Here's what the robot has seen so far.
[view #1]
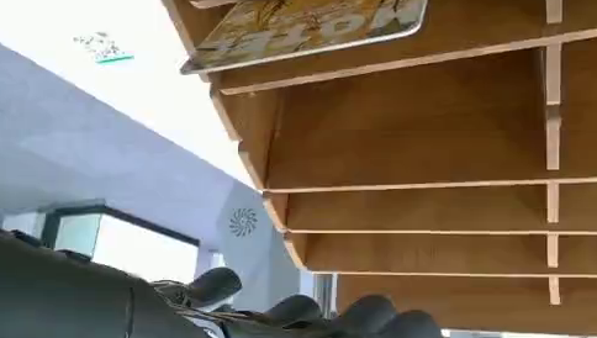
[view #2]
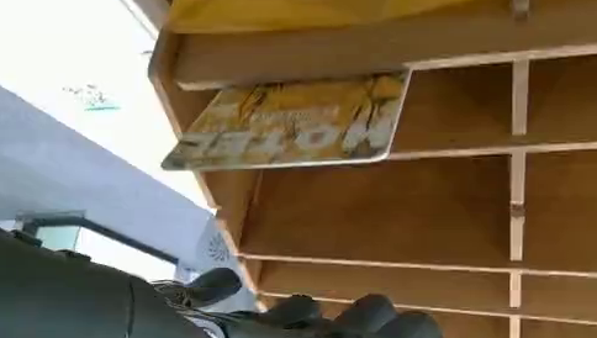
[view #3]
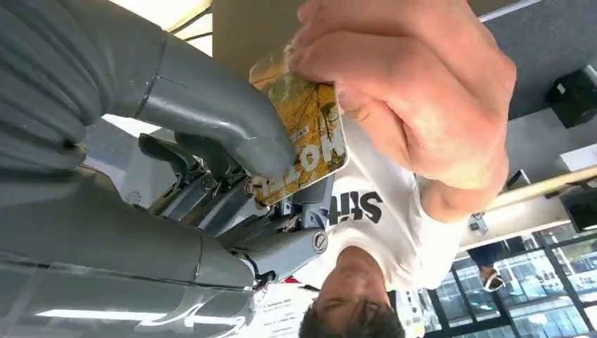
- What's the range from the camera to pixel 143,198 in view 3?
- Pixel 143,198 in view 3 lies at roughly 147.4 centimetres from the camera.
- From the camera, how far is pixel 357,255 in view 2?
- As far as I can tell, pixel 357,255 in view 2 is 19.2 centimetres from the camera.
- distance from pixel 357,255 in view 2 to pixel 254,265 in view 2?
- As the crow flies, pixel 357,255 in view 2 to pixel 254,265 in view 2 is 5.0 centimetres.
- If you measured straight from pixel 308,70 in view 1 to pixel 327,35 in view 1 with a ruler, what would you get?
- In the real scene, pixel 308,70 in view 1 and pixel 327,35 in view 1 are separated by 4.7 centimetres, point to point.
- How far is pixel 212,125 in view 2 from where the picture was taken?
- Pixel 212,125 in view 2 is at a depth of 13.6 centimetres.
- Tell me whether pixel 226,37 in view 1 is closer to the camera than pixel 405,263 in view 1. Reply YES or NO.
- YES
